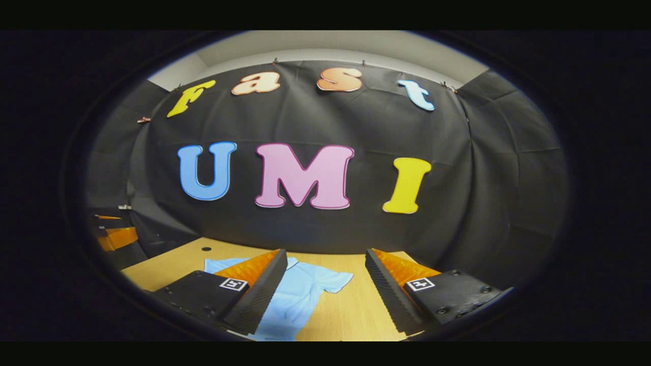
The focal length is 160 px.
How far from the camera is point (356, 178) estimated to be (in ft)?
1.79

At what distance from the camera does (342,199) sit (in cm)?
56.4

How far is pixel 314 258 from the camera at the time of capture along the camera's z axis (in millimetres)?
603

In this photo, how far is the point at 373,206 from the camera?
0.59 m

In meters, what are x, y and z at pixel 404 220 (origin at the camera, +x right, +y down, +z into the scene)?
(0.352, 0.128, 0.618)

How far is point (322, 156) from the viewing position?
50.5 centimetres

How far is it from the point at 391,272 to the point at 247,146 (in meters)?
0.57

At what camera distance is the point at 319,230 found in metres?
0.61

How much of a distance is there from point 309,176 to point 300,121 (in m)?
0.23

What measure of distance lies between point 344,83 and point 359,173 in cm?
42.4

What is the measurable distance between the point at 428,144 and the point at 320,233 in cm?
63.8

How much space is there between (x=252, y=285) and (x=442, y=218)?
0.86m

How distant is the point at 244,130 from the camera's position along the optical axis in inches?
17.83

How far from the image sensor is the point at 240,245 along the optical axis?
2.044ft

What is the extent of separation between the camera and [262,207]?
21.82 inches

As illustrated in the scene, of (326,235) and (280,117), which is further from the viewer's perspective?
(326,235)

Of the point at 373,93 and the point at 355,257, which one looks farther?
the point at 355,257

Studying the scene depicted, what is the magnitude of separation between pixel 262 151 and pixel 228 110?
11.35 inches

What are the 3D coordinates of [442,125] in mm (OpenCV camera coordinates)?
(554, -376, 468)

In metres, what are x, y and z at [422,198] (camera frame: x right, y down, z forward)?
(0.434, 0.017, 0.585)

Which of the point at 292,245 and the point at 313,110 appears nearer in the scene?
the point at 313,110
